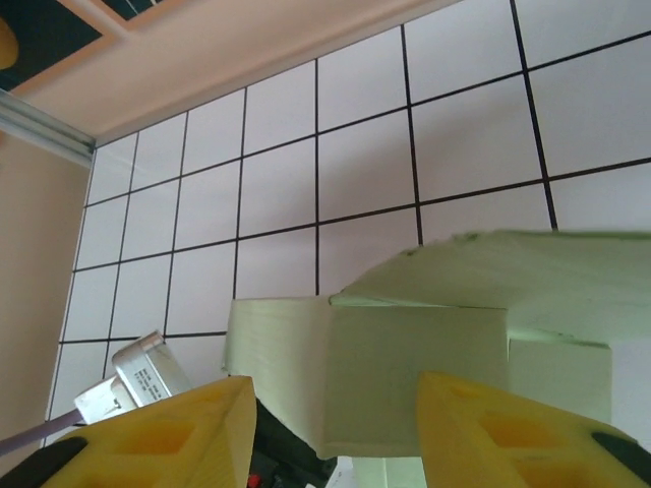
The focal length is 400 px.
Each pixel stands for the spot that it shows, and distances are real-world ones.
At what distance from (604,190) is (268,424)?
0.901 ft

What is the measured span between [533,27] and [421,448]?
0.374m

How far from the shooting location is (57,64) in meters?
0.512

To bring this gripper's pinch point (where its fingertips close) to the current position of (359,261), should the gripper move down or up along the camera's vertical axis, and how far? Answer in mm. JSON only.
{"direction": "up", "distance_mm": 22}

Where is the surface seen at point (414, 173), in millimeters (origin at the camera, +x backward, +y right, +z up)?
(-357, 79, 67)

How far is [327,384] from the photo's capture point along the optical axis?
0.096m

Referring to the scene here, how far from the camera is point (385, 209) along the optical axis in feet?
1.190

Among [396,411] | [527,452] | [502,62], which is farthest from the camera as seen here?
[502,62]

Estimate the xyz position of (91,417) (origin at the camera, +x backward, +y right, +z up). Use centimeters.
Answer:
(-19.9, -11.7, -8.5)

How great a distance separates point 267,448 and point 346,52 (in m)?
0.392

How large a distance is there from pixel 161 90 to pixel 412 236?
0.427 metres

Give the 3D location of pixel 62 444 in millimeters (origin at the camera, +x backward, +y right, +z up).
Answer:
(-63, -42, -31)

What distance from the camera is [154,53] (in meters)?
0.493

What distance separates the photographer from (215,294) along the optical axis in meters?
0.433

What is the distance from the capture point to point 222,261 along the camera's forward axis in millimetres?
441

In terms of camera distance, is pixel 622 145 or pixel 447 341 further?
pixel 622 145

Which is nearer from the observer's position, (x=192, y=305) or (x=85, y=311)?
(x=192, y=305)

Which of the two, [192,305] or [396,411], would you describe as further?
[192,305]

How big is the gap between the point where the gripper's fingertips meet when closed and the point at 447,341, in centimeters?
3.1

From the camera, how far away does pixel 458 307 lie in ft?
0.334

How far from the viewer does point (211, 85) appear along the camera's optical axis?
0.529 metres

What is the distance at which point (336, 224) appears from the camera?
0.383 m

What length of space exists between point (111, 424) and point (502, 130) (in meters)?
0.343

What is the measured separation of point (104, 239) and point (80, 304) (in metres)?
0.094

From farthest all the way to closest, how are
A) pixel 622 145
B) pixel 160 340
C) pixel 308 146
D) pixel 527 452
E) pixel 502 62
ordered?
pixel 308 146, pixel 502 62, pixel 622 145, pixel 160 340, pixel 527 452

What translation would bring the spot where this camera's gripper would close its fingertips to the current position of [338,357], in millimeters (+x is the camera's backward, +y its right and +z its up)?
(-5, 1, 8)

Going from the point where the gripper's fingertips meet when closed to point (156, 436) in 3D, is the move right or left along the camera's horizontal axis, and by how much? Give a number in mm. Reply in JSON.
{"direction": "left", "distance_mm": 32}
